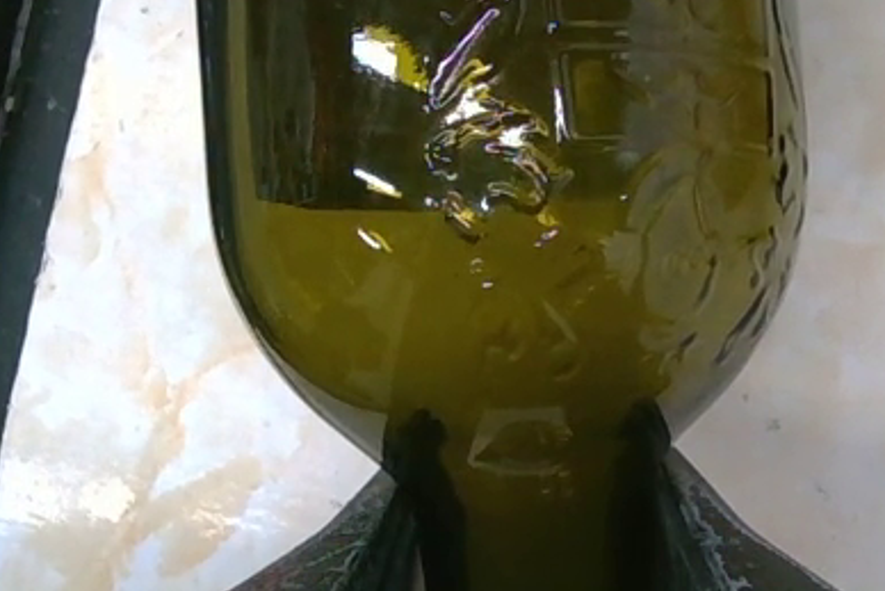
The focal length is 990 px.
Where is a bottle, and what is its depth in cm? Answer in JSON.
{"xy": [505, 101], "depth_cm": 11.0}
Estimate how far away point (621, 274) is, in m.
0.113
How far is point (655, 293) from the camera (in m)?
0.115
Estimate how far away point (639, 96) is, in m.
0.112
